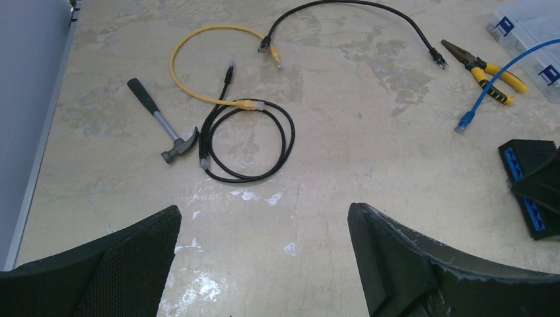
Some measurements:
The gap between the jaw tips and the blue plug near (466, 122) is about 0.423 metres.
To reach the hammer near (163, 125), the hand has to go left.
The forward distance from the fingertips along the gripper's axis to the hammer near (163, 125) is 0.239 metres.
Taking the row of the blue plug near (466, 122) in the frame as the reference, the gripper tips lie below it.
